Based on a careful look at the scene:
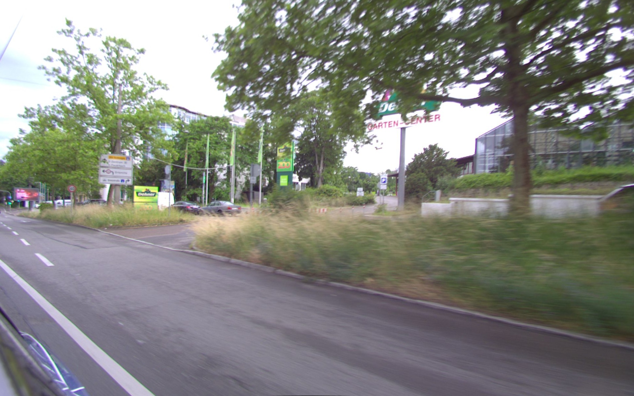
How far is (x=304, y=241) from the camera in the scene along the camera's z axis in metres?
7.22

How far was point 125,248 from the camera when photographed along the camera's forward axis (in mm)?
11481

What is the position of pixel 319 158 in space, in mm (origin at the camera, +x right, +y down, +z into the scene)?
(1190, -5916, 52432)

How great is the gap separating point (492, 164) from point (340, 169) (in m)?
54.1

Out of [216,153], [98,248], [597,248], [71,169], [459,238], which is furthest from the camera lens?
[216,153]

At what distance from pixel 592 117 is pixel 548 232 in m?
5.92

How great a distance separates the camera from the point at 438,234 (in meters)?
7.18

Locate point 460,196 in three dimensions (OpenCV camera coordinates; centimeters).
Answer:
(1054, -3, 2341)

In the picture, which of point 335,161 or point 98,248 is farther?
point 335,161

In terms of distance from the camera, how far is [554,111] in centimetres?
946

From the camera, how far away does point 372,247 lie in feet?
23.8

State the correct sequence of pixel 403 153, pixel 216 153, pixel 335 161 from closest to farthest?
pixel 403 153 → pixel 216 153 → pixel 335 161

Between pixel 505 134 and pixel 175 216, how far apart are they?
23.5m

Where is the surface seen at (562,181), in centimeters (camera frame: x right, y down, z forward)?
(1518, -89, 1996)

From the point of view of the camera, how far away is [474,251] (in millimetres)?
5833

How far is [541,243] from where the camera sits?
5.86 metres

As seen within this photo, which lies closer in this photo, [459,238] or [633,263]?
[633,263]

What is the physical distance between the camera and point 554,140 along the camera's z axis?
27196 millimetres

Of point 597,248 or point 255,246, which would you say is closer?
point 597,248

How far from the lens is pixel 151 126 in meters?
22.7

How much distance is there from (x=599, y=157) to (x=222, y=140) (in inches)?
1691

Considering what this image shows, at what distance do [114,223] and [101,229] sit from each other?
76 centimetres

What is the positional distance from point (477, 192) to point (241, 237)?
63.3ft
